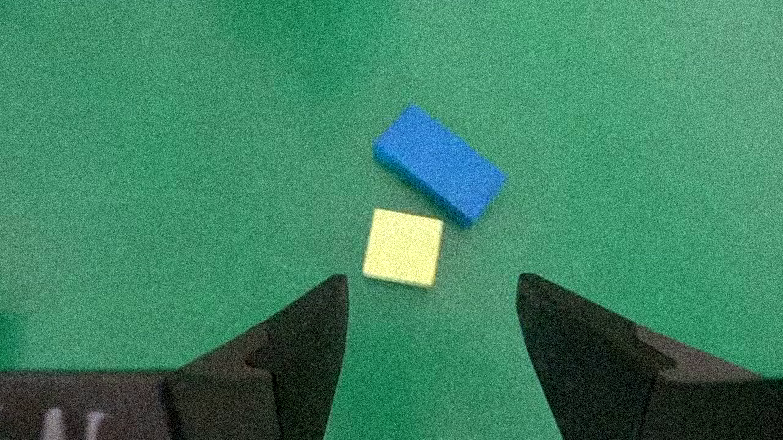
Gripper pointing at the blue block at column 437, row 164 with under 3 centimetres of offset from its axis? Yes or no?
yes
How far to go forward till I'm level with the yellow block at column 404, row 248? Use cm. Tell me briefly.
6.1 centimetres ahead.
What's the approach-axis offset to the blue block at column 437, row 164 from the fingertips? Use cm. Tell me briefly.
8.6 centimetres forward.
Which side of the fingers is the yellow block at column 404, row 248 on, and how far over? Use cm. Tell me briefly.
Roughly 0.6 centimetres to the left for the yellow block at column 404, row 248.
